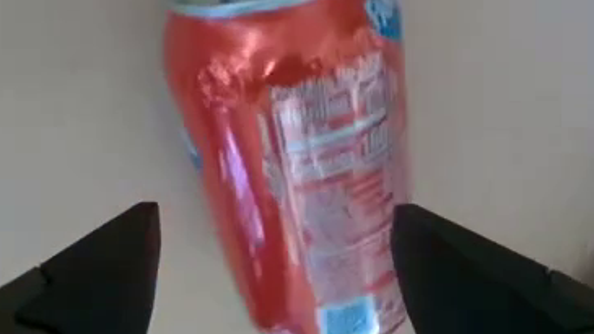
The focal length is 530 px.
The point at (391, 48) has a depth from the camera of 135 millimeters.
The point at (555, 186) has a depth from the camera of 233 millimeters.
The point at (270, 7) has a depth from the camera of 120 millimeters.
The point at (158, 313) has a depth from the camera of 209 millimeters.
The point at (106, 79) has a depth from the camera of 152 millimeters.
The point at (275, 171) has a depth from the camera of 135 millimeters.
